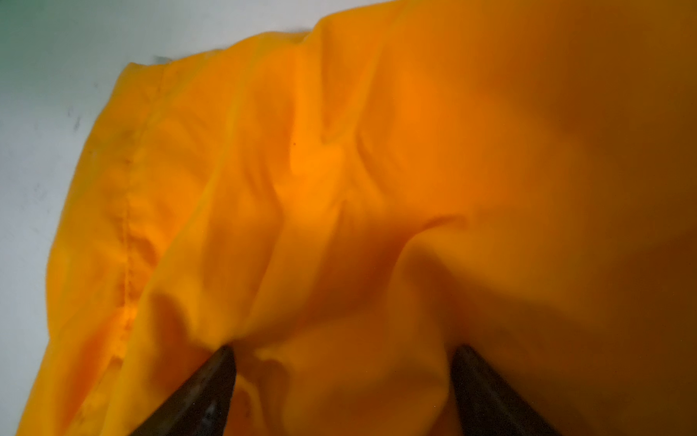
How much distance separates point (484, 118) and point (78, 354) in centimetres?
16.9

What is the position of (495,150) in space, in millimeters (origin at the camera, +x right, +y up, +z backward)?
(49, 21, -87)

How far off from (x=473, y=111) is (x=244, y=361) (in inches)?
4.46

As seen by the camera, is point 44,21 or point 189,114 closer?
point 189,114

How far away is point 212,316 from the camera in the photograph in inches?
3.60

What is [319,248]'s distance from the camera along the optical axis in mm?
88

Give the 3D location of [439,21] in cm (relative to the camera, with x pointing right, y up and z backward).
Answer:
(3.2, 6.4, -9.0)

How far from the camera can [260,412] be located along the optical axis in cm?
9.1

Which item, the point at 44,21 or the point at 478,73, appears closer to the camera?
the point at 478,73

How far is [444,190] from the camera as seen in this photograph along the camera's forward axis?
89 millimetres

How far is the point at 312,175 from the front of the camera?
9.5 centimetres

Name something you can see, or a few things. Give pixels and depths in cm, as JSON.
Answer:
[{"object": "orange shorts", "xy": [336, 162], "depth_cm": 9.2}]

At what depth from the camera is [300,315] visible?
0.09 meters

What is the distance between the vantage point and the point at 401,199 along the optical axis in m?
0.09

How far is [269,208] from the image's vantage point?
3.79 inches

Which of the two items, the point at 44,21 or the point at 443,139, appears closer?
the point at 443,139

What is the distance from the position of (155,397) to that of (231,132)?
0.09 m

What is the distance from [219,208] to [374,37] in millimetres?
82
